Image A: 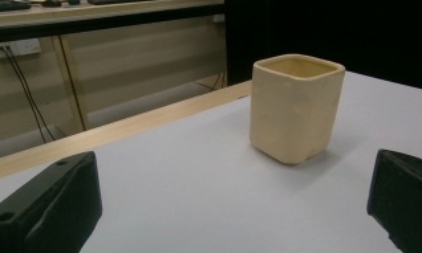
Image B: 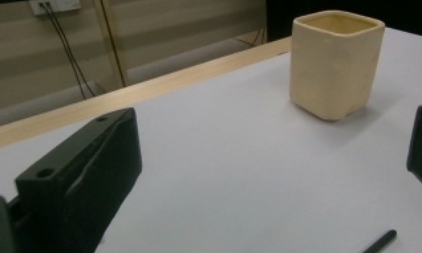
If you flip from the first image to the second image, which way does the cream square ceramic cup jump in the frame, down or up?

up

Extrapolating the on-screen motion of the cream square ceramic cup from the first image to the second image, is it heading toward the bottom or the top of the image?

the top

